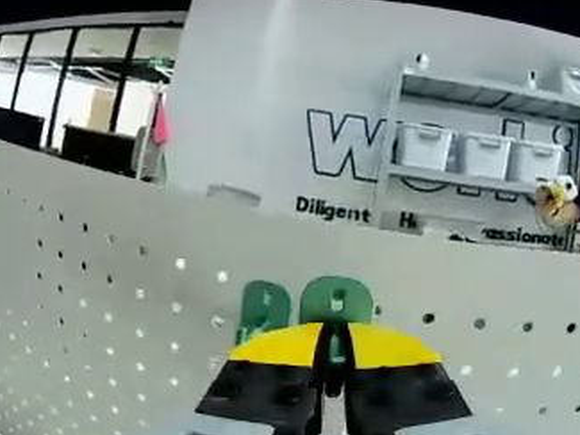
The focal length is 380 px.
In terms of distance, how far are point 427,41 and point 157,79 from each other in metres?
2.599

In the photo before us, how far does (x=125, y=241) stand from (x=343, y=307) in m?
0.138

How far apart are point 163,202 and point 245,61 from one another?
8.507 feet

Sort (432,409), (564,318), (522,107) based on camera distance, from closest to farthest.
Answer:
(432,409)
(564,318)
(522,107)

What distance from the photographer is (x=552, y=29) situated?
2170mm

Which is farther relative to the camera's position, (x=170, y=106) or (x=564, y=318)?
(x=170, y=106)

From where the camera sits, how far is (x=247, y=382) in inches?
3.10

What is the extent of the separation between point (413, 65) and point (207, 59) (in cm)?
151.8

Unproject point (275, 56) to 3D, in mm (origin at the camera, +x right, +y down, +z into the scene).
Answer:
(-121, -1192, 2631)

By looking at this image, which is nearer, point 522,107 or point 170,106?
point 522,107

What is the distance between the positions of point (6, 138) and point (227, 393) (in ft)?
9.973

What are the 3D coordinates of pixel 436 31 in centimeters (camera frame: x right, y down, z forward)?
(107.5, -135.1, 238.5)

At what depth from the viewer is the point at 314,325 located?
0.115 metres

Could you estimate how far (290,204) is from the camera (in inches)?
106.15

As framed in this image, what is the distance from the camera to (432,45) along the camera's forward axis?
7.875 ft

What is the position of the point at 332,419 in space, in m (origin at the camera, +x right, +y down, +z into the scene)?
(0.020, 0.110, 0.182)

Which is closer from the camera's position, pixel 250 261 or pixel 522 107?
pixel 250 261

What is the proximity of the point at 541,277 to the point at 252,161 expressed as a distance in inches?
98.34

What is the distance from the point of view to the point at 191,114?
2.635m

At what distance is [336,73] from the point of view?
2582 mm

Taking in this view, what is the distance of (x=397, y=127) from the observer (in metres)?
1.975

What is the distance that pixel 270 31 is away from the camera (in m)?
2.512

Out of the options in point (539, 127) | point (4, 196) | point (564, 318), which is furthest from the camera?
point (539, 127)
